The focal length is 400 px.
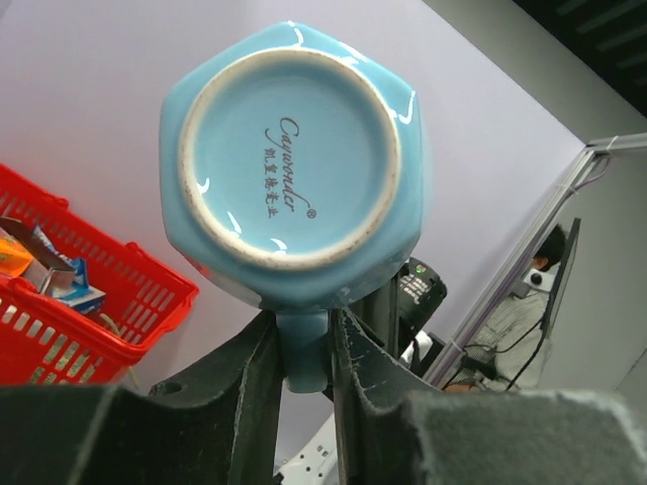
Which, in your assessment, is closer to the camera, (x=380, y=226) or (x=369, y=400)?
(x=369, y=400)

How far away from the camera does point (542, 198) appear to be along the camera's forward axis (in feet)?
2.686

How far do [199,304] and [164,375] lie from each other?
16.3 centimetres

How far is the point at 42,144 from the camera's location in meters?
0.697

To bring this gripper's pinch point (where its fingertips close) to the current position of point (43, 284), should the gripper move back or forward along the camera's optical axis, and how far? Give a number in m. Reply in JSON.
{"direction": "forward", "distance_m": 0.435}

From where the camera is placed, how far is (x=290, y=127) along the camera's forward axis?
0.268 ft

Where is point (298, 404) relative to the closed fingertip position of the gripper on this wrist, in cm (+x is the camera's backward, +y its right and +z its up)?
(-69.7, -5.9, -31.8)

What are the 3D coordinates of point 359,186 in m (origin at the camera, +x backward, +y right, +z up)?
(-0.082, 0.006, 0.012)

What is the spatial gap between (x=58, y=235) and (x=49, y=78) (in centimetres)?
27.6

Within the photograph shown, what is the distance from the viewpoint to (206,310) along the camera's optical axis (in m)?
0.776

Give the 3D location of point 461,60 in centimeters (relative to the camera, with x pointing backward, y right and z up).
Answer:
(-75.3, 25.3, 35.7)

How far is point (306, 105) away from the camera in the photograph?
82 mm

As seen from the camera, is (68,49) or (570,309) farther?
(570,309)

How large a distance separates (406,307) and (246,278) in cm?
25.4

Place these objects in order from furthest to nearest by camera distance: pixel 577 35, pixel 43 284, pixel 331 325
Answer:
pixel 577 35 > pixel 43 284 > pixel 331 325

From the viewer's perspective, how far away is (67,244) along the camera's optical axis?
0.704 m

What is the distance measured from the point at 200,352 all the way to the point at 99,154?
1.376ft

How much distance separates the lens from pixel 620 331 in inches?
93.41

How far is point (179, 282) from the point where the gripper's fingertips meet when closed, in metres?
0.646

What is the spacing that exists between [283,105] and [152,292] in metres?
0.733

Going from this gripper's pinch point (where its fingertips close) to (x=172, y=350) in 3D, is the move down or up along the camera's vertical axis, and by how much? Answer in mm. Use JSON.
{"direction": "down", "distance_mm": 183}

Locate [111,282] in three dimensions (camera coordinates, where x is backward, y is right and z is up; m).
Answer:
(-0.718, -0.401, -0.067)

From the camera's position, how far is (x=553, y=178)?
81.5 cm

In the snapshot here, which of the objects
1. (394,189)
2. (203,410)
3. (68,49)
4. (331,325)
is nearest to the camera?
(203,410)

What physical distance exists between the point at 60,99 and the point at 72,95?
22mm

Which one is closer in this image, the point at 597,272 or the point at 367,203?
the point at 367,203

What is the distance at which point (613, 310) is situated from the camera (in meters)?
2.343
